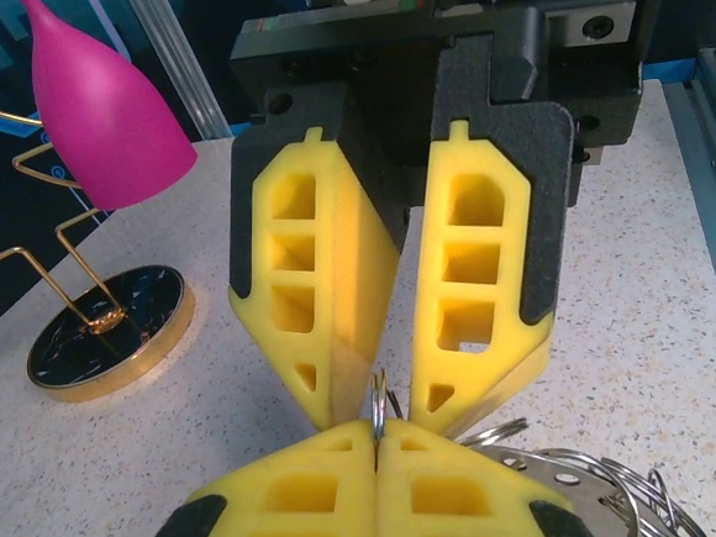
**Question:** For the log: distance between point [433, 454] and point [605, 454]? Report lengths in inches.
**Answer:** 8.7

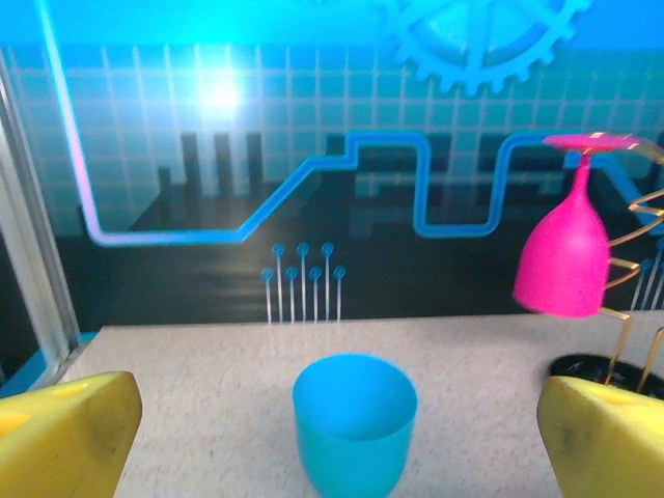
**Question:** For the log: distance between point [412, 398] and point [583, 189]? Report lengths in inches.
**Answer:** 10.6

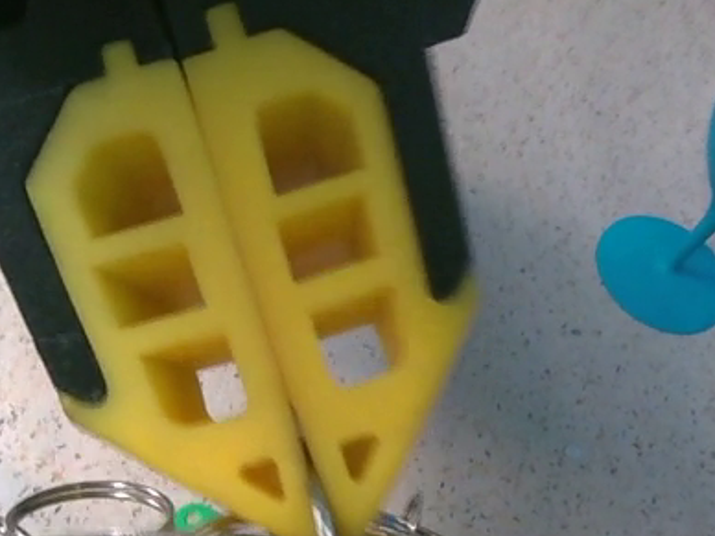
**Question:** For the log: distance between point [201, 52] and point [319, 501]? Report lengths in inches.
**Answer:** 2.2

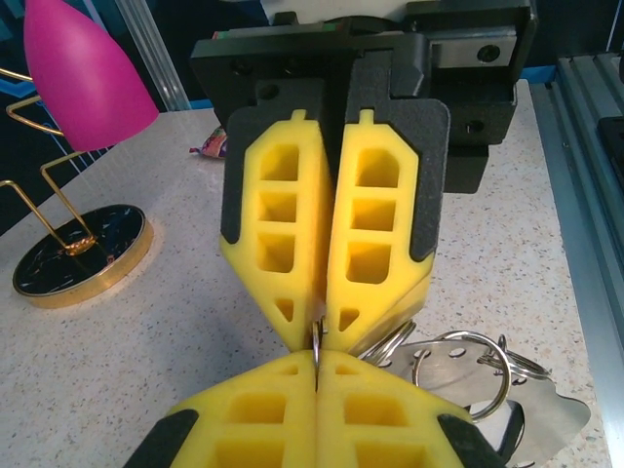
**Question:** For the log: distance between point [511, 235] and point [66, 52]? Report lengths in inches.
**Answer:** 15.2

